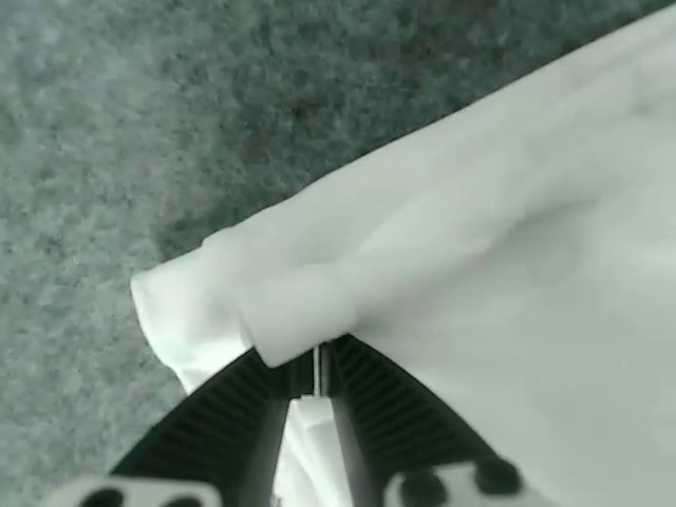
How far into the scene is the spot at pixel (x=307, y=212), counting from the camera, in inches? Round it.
~4 inches
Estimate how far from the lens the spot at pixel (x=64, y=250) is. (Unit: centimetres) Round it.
~12 centimetres
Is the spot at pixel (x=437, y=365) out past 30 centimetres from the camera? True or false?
false
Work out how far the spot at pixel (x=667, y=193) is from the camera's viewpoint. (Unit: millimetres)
~105 millimetres
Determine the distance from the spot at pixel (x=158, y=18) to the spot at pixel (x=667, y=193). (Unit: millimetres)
~117 millimetres
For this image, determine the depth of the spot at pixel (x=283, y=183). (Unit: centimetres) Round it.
~11 centimetres
